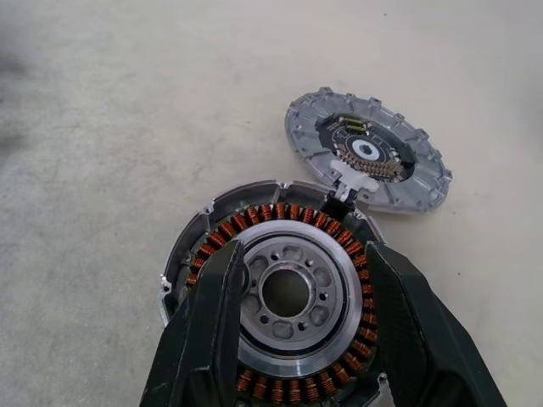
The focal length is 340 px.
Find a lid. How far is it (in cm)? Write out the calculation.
Pixel: (416, 183)
Edges: (288, 108), (447, 192)
Size in the image = sqrt((447 - 288)^2 + (192 - 108)^2) = 180 px
Actual size: about 7.9 cm
Distance = focal length * actual size / size in the image = 340 * 7.9 / 180 = 14.9 cm
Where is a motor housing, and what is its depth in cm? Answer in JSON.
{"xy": [199, 221], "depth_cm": 11.4}
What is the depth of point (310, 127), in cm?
14.8
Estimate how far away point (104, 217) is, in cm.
13.2
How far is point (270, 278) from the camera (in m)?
0.114
